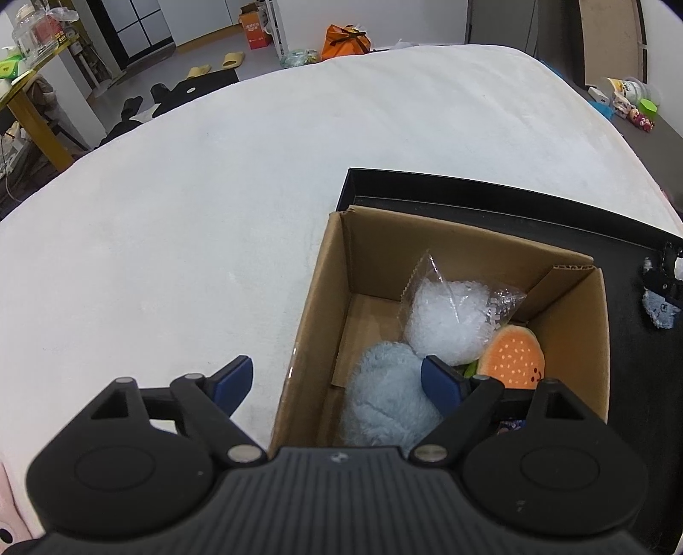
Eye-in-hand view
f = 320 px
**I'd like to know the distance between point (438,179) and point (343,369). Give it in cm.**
About 15.8 cm apart.

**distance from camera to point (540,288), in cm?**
Point (540,288) sits about 14.9 cm away.

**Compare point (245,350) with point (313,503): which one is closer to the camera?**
The nearer one is point (313,503).

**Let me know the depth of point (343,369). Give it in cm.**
Roughly 19.3 cm from the viewpoint.

